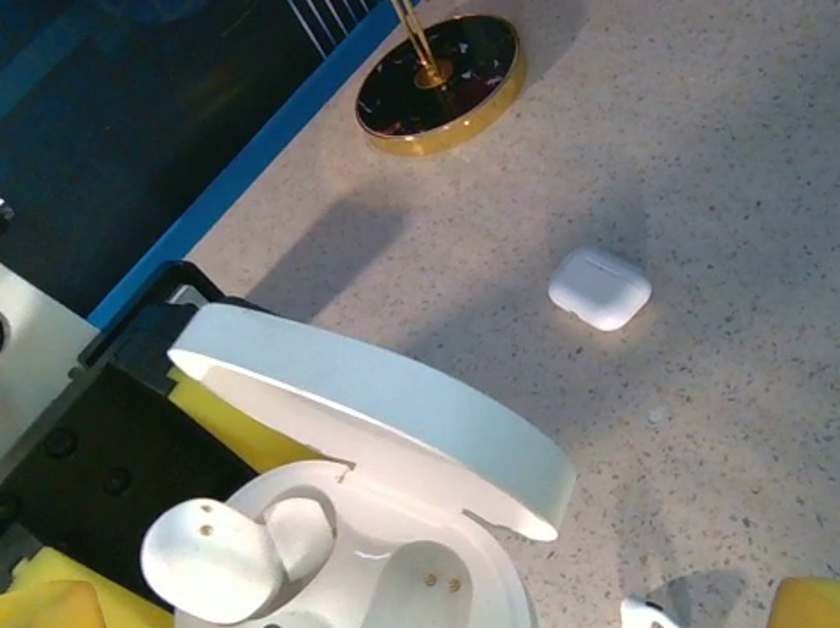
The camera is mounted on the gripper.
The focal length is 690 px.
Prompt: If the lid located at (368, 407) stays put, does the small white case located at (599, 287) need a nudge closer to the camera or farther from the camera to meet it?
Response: closer

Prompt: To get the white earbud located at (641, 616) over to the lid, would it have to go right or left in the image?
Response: left

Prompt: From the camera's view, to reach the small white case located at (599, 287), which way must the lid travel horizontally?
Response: right

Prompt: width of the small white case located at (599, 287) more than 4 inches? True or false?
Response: false

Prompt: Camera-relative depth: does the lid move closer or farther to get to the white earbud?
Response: farther

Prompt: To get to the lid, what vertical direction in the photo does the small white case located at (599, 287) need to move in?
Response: down

